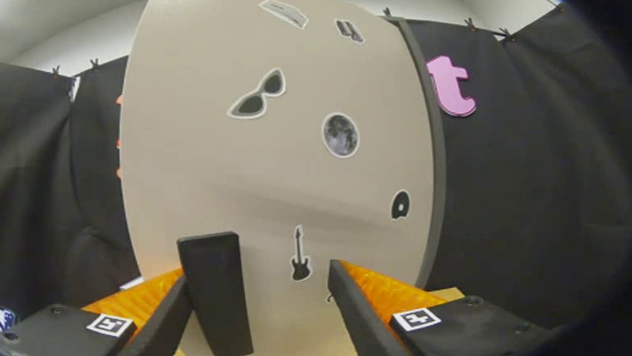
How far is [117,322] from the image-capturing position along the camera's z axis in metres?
0.06

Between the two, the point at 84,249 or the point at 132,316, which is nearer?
the point at 132,316

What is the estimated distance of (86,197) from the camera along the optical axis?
78.9 cm

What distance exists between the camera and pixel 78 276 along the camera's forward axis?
718 mm

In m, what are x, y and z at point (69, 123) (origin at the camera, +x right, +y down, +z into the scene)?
(-1.064, -0.285, 0.787)

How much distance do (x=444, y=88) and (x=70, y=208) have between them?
150.3 cm

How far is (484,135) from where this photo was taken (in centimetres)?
76.4

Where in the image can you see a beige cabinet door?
(265, 182)

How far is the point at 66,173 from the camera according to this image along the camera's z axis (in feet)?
2.47

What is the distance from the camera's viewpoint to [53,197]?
27.27 inches

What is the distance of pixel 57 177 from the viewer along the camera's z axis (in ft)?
2.35

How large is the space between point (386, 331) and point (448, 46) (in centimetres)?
100.2

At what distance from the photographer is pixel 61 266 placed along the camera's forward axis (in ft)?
2.23

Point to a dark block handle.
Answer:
(217, 293)

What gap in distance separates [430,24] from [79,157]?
150.6 centimetres

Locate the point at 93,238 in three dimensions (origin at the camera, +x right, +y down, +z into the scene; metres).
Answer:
(-0.885, 0.293, 0.786)

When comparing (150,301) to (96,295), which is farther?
(96,295)

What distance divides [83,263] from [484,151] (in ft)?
5.23
